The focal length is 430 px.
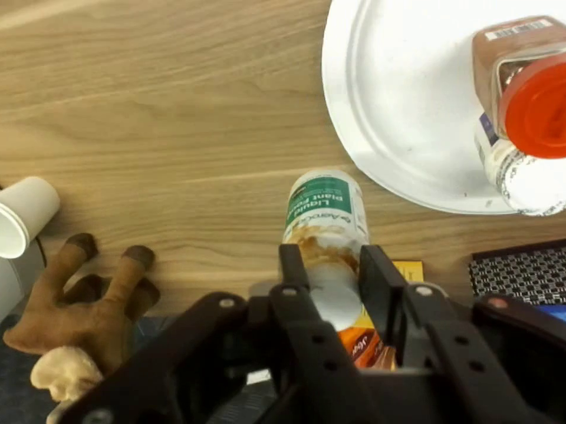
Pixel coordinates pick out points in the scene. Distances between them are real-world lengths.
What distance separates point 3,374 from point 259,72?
693 millimetres

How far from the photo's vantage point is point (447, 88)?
0.300 meters

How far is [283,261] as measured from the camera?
15.1 cm

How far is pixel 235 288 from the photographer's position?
17.62 inches

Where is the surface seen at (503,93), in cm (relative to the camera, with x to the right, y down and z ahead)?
(10.1, -5.5, 20.7)

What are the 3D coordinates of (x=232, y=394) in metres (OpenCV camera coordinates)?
(-0.014, 0.050, 0.118)

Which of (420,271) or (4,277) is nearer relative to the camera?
(420,271)

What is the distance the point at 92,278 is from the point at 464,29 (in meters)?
0.430

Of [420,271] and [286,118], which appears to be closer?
[286,118]

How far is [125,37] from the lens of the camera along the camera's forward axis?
32.9cm

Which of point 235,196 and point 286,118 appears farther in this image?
point 235,196

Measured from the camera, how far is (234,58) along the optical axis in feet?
1.051

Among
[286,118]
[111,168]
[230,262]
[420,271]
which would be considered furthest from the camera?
[230,262]

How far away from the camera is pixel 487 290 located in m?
0.322

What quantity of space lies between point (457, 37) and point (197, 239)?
0.277 m

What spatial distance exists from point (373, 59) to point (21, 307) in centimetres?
45.3

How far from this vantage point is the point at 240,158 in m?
0.365

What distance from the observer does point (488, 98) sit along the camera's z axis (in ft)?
0.780

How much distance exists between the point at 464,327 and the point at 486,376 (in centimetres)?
1.8

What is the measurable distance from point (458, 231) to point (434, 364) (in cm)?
28.2

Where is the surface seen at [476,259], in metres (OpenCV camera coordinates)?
(0.154, 0.039, 0.357)

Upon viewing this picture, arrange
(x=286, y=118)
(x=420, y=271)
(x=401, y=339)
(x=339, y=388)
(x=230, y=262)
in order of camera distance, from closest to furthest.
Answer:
(x=339, y=388) < (x=401, y=339) < (x=286, y=118) < (x=420, y=271) < (x=230, y=262)

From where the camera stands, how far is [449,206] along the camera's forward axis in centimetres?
32.7
